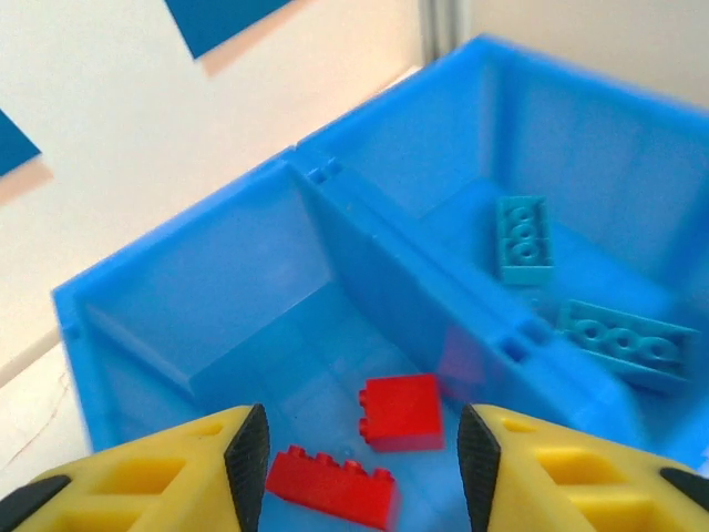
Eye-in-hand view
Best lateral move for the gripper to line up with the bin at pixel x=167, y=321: left.
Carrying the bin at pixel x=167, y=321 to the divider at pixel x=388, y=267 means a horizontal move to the right in the frame.
